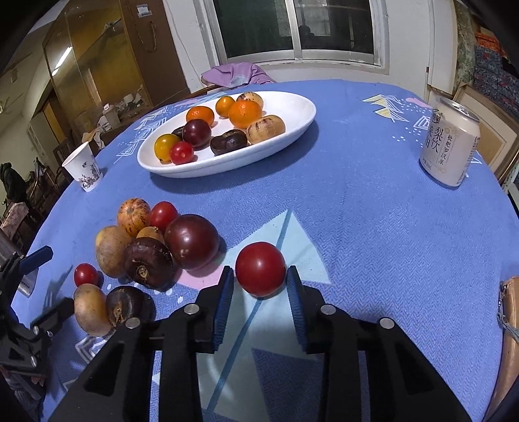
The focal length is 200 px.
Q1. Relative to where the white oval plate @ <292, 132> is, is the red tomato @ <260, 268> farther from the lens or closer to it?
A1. closer

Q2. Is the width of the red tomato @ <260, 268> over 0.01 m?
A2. yes

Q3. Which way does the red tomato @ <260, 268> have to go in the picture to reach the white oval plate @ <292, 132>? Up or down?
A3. up

